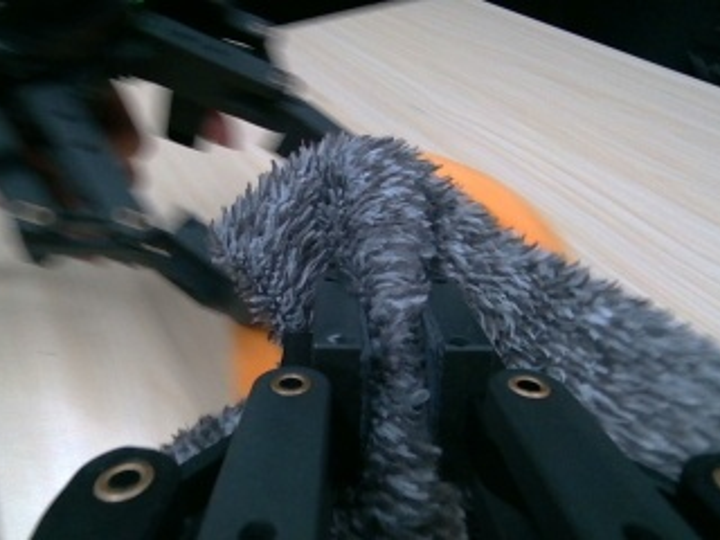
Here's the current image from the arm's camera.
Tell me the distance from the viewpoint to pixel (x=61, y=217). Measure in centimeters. around 11.6 centimeters
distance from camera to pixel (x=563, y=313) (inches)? around 4.4 inches
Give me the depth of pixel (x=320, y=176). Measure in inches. around 5.2 inches
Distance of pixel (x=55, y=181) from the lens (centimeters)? around 12.1 centimeters
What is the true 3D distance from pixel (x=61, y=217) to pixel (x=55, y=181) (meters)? around 0.012 meters
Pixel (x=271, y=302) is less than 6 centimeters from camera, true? no
